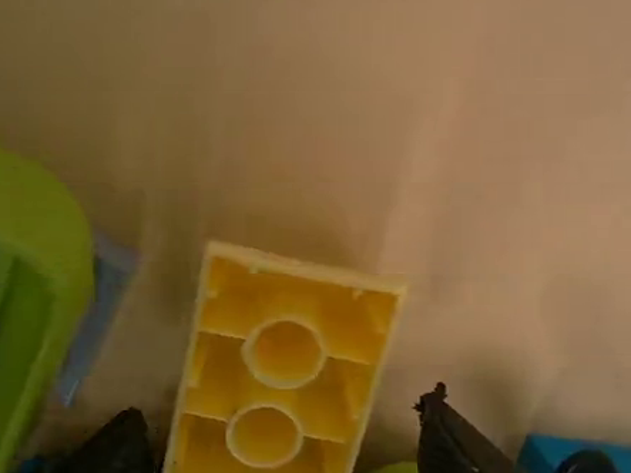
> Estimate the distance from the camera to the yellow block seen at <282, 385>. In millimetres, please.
about 91mm
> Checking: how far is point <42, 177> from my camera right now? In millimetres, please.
about 90mm
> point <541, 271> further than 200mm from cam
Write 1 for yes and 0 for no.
0
